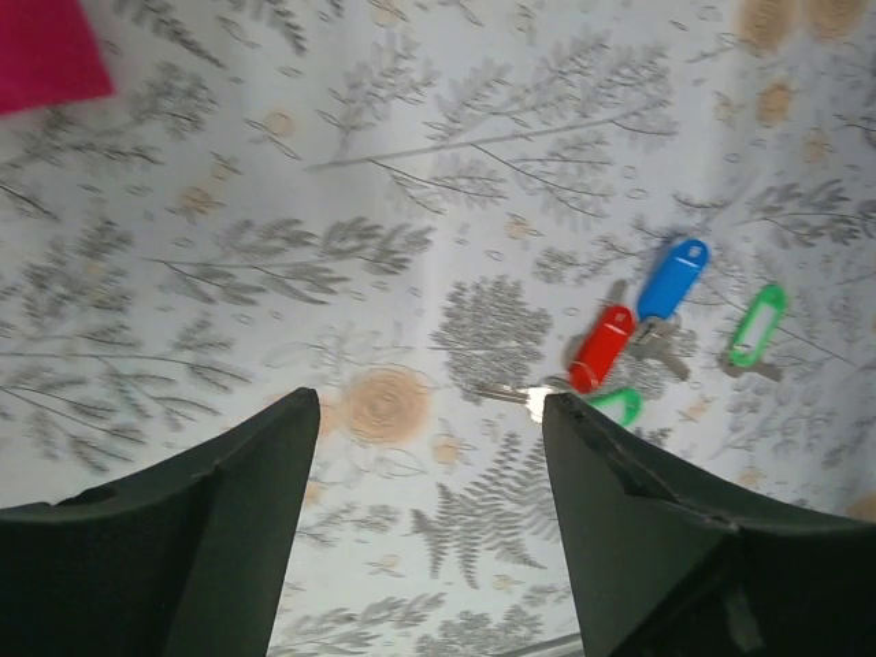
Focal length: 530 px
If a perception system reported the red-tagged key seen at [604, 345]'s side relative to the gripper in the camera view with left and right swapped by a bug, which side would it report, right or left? Left
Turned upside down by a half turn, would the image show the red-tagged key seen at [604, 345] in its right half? No
